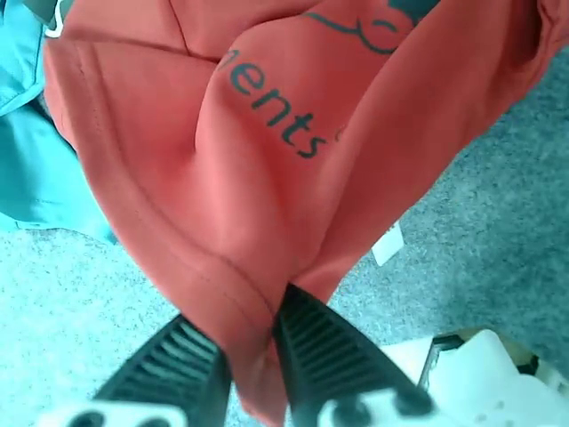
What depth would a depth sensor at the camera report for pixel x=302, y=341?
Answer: 100 mm
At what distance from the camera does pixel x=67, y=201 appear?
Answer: 222 mm
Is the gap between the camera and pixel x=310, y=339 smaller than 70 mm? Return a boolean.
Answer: false
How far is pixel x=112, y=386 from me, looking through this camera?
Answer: 85 mm
